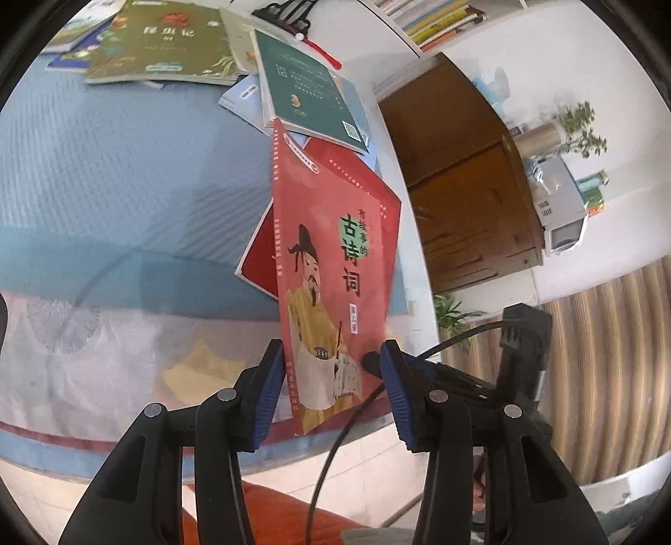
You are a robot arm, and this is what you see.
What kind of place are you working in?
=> I'm working at a cloth-covered table in a furnished indoor room.
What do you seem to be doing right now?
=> Gripping or moving a book
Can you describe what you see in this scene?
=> My gripper's two jaws are around a red book with Chinese writing and a robed, bearded figure on its cover. More books are piled on a table with a blue, patterned covering. Beyond the table are a brown wooden cabinet, some green plants and striped curtains.
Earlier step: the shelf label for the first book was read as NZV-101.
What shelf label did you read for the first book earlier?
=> NZV-101
Work out how far the wooden cabinet at (461, 180) is from the camera's viewpoint.
=> 47.4 cm.
